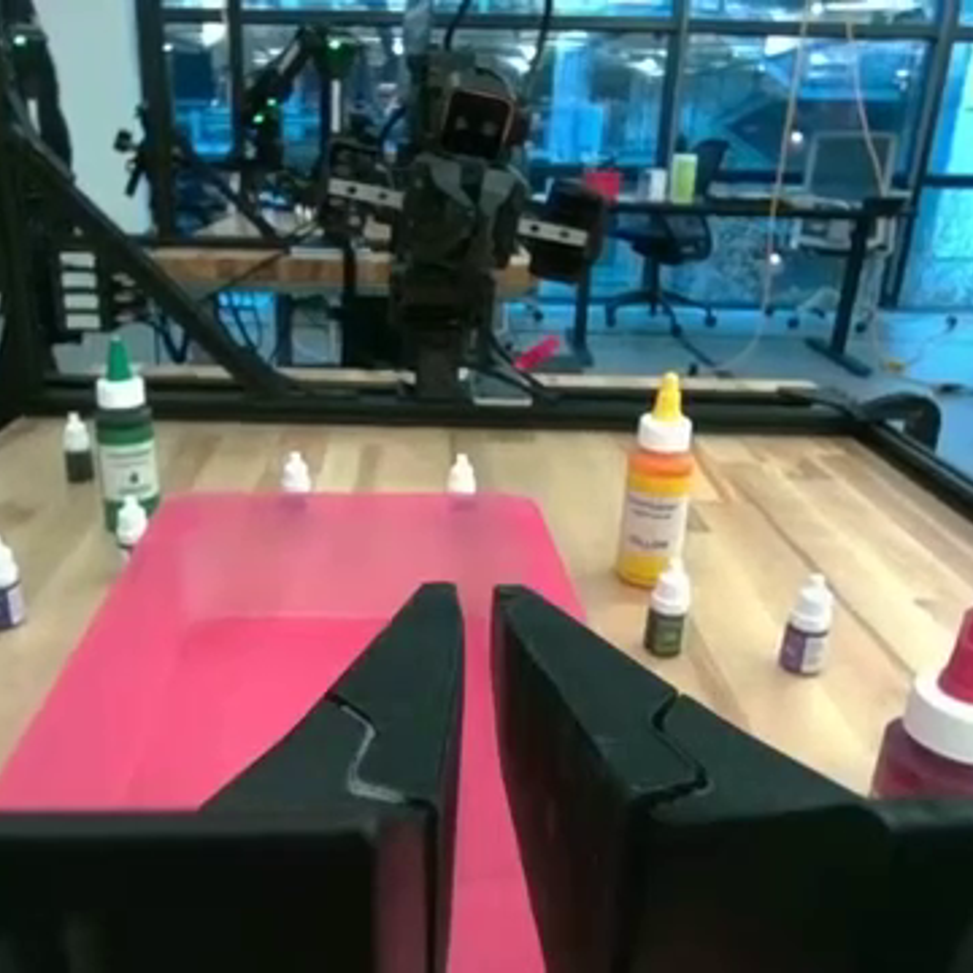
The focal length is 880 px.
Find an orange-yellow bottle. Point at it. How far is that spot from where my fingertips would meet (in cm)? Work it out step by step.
Where the fingertips would meet: pixel (496, 635), depth ≈ 10.9 cm
Orange-yellow bottle: pixel (663, 463), depth ≈ 47.1 cm
Ahead = object depth − fingertip depth = 47.1 − 10.9 = 36.2 cm
Right of the fingertips ≈ 12.5 cm
Down from the fingertips ≈ -3.0 cm
Straight-line distance = √(ahead² + right² + down²) = √(36.2² + 12.5² + (-3.0)²) = 38.4 cm
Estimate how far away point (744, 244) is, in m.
4.203
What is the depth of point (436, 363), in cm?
74.7
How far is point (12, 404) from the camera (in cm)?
73.7
